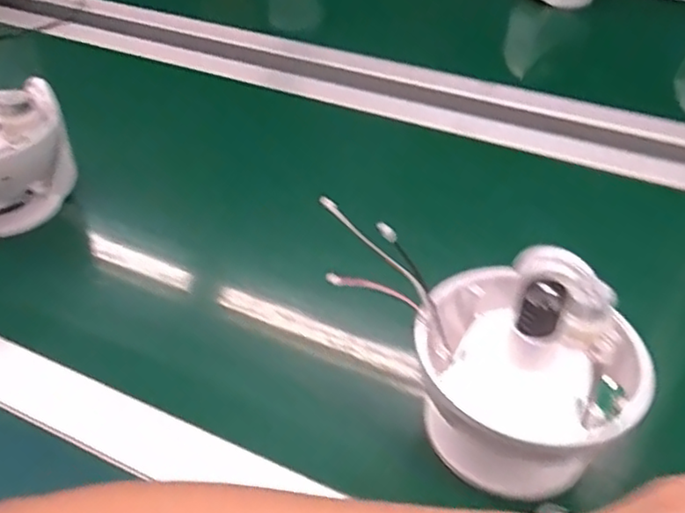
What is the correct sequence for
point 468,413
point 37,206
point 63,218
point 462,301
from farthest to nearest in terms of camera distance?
point 63,218 > point 37,206 > point 462,301 > point 468,413

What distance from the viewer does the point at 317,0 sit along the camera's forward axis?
4.804ft

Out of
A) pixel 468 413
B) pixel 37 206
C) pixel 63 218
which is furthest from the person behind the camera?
pixel 63 218

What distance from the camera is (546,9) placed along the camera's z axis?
980mm

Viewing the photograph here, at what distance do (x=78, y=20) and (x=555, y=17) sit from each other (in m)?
0.678

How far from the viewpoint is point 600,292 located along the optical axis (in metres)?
0.358

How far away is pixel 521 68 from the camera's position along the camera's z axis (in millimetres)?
1047

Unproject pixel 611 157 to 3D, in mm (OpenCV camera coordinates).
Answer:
(271, -100, 677)

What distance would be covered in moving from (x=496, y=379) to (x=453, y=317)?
51 millimetres

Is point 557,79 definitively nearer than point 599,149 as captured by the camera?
No

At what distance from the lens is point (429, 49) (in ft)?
4.987

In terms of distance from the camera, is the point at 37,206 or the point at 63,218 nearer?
the point at 37,206

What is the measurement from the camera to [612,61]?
1035 millimetres

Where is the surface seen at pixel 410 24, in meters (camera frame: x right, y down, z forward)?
(0.152, -0.523, 1.484)

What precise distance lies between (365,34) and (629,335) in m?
1.279

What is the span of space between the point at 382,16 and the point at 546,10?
1.869 ft

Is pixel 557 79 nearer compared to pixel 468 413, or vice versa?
pixel 468 413

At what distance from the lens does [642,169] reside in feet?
2.182

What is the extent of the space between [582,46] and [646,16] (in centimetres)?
9.6

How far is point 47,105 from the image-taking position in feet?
1.690

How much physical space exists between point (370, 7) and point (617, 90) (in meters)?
0.624

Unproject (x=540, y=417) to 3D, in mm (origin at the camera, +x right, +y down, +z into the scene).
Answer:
(98, 80, 336)

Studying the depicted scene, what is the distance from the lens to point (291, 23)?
1.524 metres
